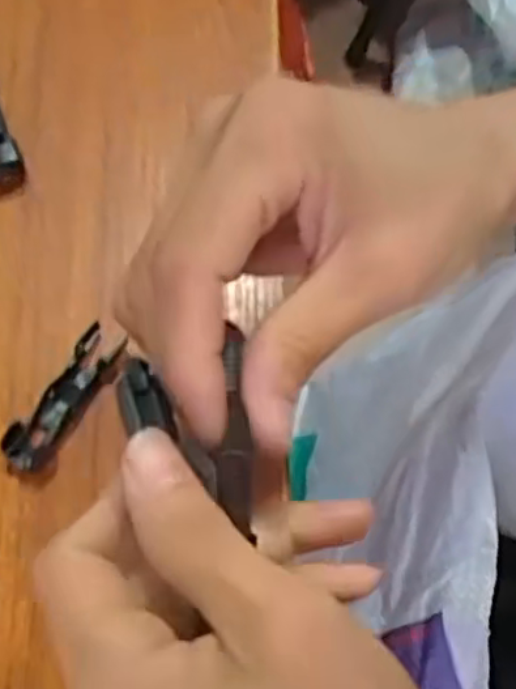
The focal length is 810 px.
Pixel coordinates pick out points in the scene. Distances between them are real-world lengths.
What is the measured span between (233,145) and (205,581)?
0.306 feet

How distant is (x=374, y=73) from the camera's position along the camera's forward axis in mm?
1121

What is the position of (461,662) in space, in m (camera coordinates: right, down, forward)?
(0.079, 0.122, 0.301)

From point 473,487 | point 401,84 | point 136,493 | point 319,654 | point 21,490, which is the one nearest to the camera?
point 319,654

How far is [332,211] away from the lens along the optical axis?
192 mm

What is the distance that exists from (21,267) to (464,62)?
0.823 m

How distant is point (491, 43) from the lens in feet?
3.271

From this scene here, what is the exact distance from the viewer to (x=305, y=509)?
0.204m

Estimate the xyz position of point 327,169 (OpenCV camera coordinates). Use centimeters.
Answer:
(1.5, -3.7, 18.7)

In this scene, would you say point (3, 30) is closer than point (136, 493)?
No

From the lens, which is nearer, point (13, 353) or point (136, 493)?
point (136, 493)

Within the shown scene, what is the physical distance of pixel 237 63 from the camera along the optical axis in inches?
13.26

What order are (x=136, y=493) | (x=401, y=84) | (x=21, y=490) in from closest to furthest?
(x=136, y=493) < (x=21, y=490) < (x=401, y=84)

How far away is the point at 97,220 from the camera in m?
0.306

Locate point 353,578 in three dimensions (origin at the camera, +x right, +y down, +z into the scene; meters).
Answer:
(0.024, 0.059, 0.199)

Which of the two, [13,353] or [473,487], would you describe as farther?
[473,487]

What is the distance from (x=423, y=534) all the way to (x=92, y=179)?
0.190 metres

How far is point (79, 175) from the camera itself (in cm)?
31.2

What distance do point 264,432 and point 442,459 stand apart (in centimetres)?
16.2

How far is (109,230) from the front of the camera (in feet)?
0.997

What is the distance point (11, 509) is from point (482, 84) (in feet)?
2.921

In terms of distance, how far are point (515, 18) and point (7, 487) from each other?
0.797 metres

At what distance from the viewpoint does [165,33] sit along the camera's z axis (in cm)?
34.3
